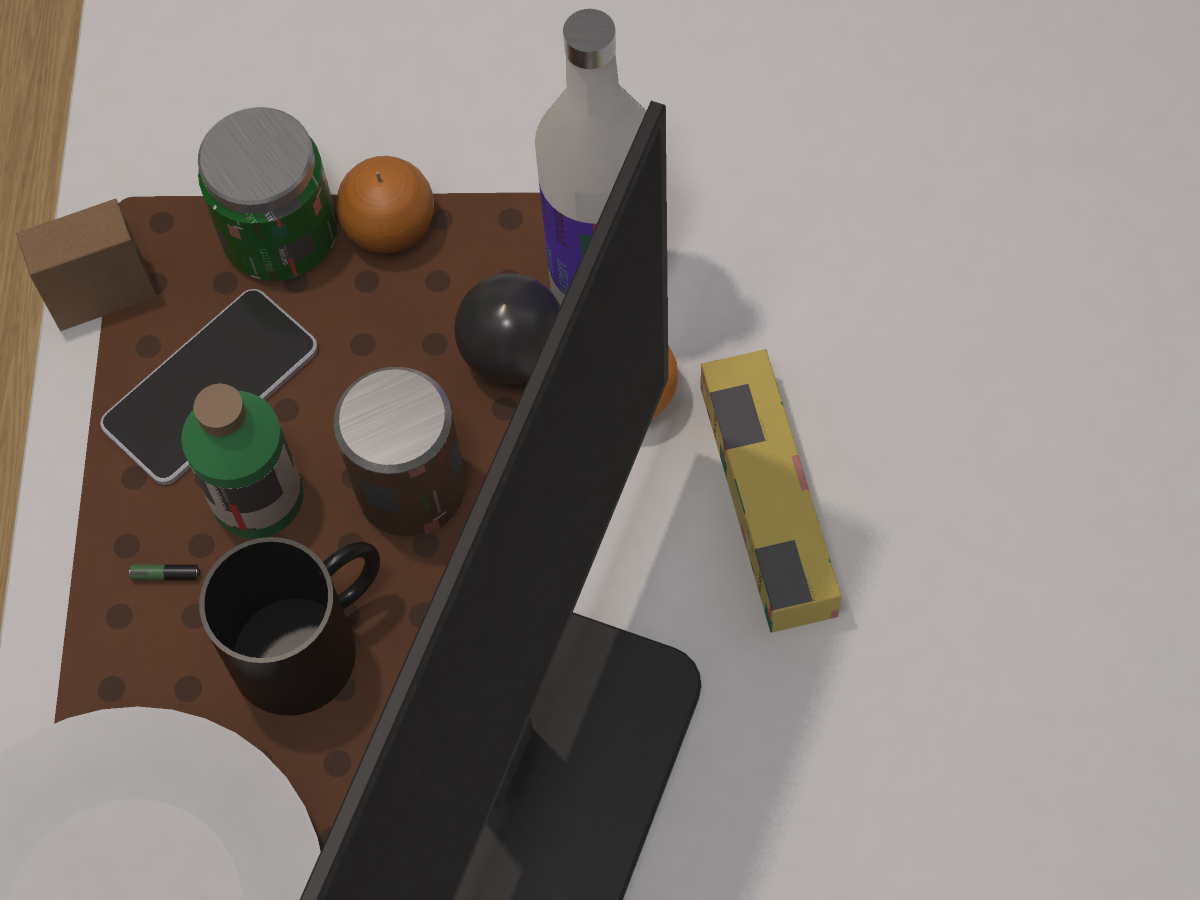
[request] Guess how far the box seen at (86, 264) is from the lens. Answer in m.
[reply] about 1.46 meters
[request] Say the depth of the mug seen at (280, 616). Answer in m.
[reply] about 1.42 meters
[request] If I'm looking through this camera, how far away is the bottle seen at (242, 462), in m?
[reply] about 1.36 meters
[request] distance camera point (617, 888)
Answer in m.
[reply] about 1.33 meters
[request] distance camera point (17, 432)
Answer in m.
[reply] about 2.34 meters
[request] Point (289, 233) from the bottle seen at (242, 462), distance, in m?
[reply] about 0.19 meters
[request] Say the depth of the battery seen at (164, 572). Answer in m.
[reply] about 1.43 meters
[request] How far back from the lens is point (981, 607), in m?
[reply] about 1.41 meters
